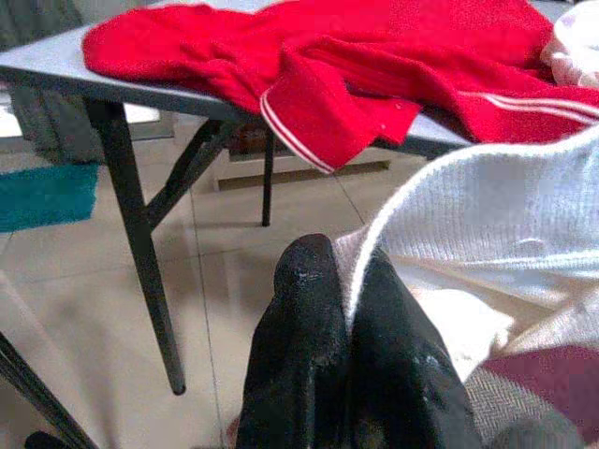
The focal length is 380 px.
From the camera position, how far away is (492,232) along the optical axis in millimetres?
92

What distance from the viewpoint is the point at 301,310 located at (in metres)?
0.063

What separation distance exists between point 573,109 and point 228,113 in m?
0.255

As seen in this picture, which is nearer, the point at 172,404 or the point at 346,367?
the point at 346,367

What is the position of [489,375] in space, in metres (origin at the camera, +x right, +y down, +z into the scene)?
(0.046, 0.038, 0.093)

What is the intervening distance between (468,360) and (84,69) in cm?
39.8

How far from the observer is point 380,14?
0.550m

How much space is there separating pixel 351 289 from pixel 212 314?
991 millimetres

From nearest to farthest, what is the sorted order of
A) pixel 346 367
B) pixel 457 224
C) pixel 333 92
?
pixel 346 367 < pixel 457 224 < pixel 333 92

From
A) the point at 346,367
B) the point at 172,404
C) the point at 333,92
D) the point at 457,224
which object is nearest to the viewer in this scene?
the point at 346,367

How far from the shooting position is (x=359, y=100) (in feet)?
1.034

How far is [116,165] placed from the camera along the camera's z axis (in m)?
0.464

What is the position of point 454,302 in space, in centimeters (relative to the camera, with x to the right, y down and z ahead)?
(3.9, 2.0, 9.8)

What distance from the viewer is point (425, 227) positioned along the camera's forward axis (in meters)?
0.084

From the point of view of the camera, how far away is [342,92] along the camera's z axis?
26.8 cm

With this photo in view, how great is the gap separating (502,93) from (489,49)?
0.181 metres

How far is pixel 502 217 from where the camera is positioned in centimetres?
8.9

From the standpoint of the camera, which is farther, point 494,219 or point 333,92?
point 333,92

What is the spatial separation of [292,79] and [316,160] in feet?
0.199

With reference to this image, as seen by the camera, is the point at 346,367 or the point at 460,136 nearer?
the point at 346,367

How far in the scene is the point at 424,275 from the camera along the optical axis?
3.72 inches

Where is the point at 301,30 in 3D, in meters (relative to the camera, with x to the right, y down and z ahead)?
(-0.002, -0.230, 0.442)

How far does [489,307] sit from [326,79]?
0.208m
